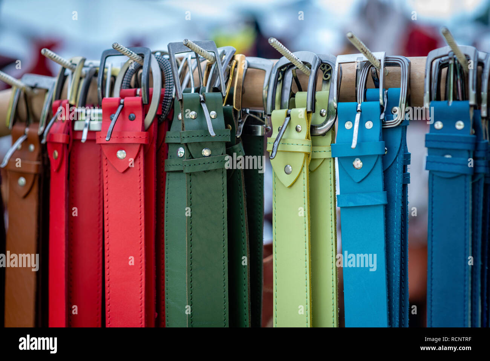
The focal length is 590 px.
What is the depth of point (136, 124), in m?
0.434
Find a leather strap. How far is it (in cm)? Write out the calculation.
Location: (395, 211)
Endpoints: (391, 89), (399, 325)
Apparent span = sqrt((399 - 391)^2 + (325 - 89)^2) = 236 px
True span ≈ 15.7 cm
Depth = focal length * true span / apparent span = 590 * 15.7 / 236 = 39.2 cm
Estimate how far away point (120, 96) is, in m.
0.448
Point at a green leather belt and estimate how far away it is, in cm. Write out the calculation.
Location: (198, 214)
Endpoints: (196, 92), (196, 326)
Apparent span = 326 - 92 = 234 px
True span ≈ 16.7 cm
Depth = focal length * true span / apparent span = 590 * 16.7 / 234 = 42.1 cm
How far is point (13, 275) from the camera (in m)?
0.481
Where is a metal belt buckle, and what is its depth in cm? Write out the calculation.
Location: (274, 87)
Endpoints: (269, 157), (305, 52)
Apparent span = sqrt((305 - 269)^2 + (157 - 52)^2) = 111 px
True span ≈ 7.7 cm
Depth = focal length * true span / apparent span = 590 * 7.7 / 111 = 40.9 cm
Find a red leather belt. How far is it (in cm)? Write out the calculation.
Location: (127, 216)
Endpoints: (125, 99), (129, 326)
Apparent span = sqrt((129 - 125)^2 + (326 - 99)^2) = 227 px
True span ≈ 16.7 cm
Depth = focal length * true span / apparent span = 590 * 16.7 / 227 = 43.4 cm
